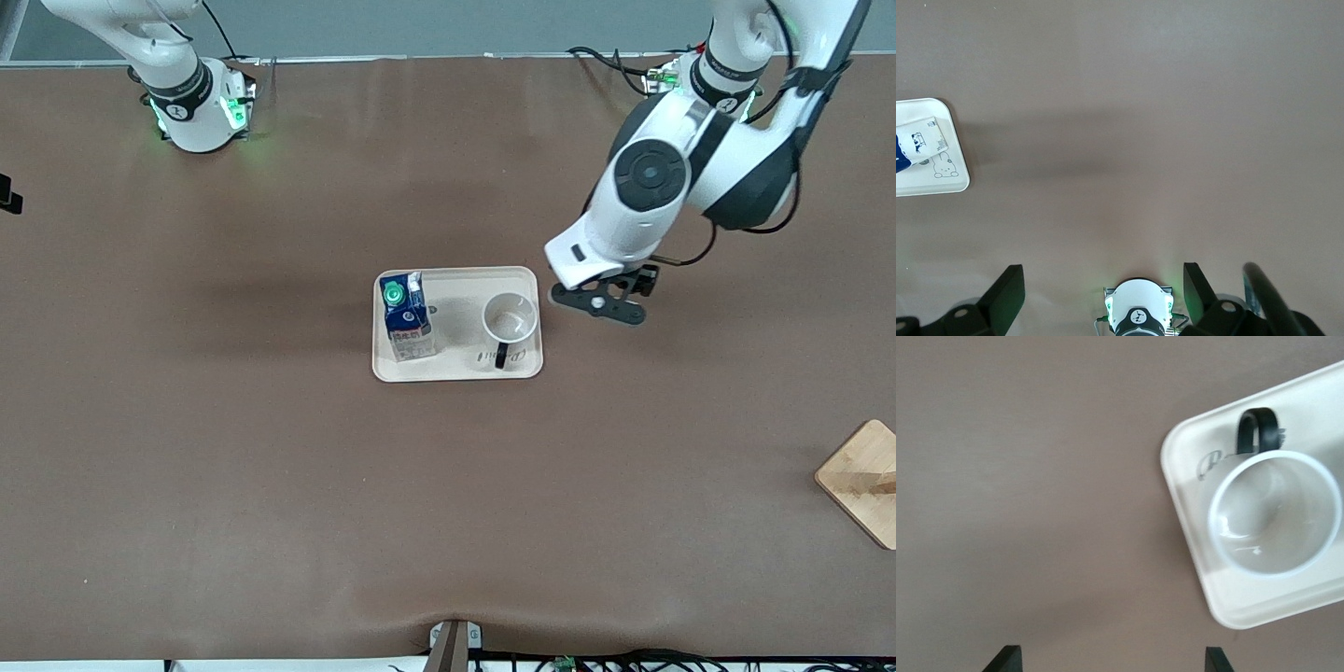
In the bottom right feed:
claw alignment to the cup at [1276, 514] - right: 14.8 cm, up: 7.5 cm
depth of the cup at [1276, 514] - 32.2 cm
